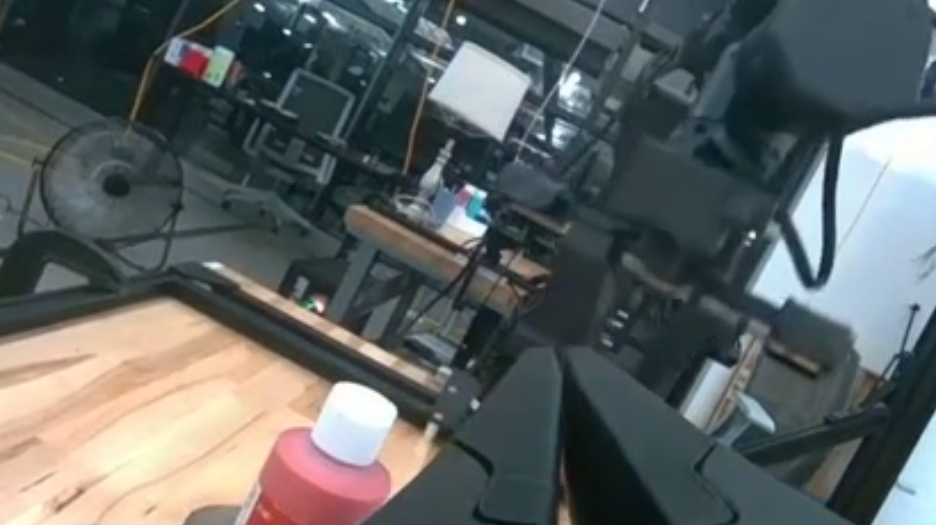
Which way should someone move the pink bottle at <325, 482> so it appears centred left-to-right in the photo, with the camera unchanged? Answer: right
Is the white cap at <359, 414> thinner than 10 mm in width? Answer: no
What displacement of the pink bottle at <325, 482>, in camera-frame left/right, up/down and forward/back, would make it coincide with the white cap at <359, 414>? I need it in millimeters. Answer: 10 to the right, then 22 up, then 13 forward
